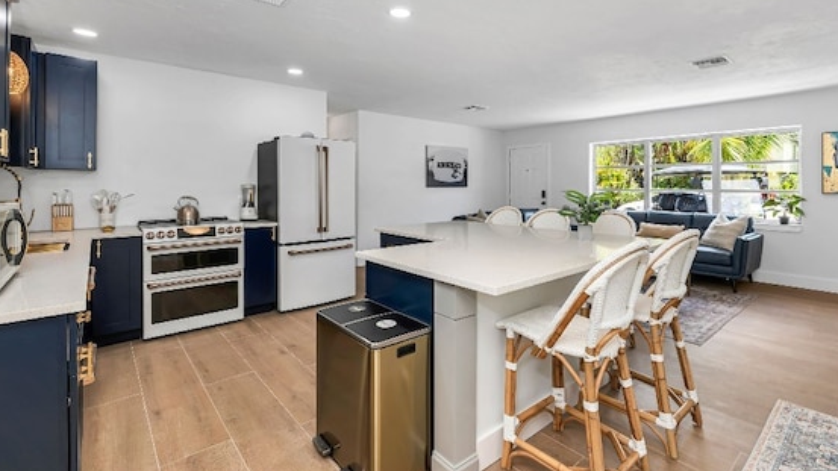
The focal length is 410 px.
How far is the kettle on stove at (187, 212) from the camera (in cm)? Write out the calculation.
Edge pixels: (187, 195), (187, 226)
Physical size ≈ 28.0 cm
Size in the image = 226 - 195 = 31 px
Distance = focal length * physical size / size in the image = 410 * 28.0 / 31 = 370.3 cm
